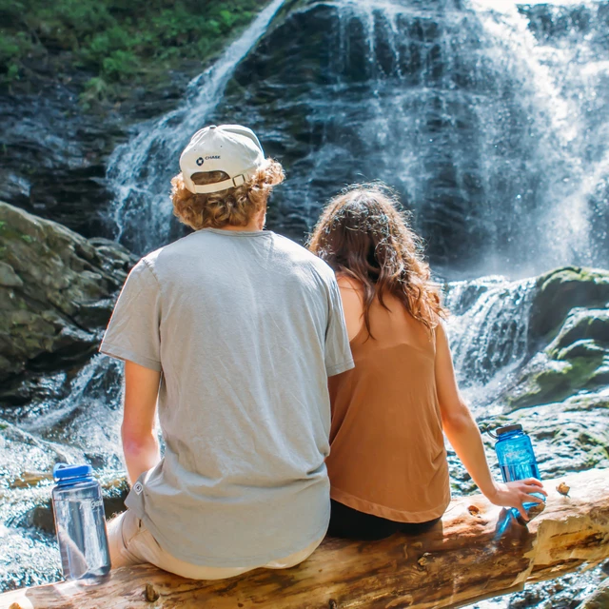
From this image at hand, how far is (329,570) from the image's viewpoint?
7.56 ft

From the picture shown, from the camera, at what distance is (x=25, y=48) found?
1583 centimetres

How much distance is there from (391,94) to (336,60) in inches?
57.1

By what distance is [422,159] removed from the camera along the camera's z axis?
14.2m

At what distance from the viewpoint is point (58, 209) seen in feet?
44.8

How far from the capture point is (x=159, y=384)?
207 centimetres

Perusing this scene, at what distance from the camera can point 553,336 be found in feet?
28.8

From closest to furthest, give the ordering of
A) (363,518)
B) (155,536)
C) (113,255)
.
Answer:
(155,536)
(363,518)
(113,255)

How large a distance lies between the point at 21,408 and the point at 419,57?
10860 mm

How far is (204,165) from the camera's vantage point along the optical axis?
6.81 feet

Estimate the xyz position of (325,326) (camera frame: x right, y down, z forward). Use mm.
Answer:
(66, 69, 2199)

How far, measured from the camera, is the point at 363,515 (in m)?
2.43

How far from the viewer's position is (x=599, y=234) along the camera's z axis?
13.2 meters

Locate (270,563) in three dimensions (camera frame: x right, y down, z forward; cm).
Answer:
(-10, 74, 204)

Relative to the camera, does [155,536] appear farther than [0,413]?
No

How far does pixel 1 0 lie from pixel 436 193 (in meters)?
10.6

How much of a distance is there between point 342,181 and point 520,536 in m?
11.6

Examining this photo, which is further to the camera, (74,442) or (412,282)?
(74,442)

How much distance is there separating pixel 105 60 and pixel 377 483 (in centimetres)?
1576

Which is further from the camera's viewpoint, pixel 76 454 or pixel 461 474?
pixel 76 454

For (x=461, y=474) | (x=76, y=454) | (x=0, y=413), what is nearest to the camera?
(x=461, y=474)

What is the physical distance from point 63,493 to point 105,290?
8043mm

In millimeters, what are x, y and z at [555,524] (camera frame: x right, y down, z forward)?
(986, 867, 2818)
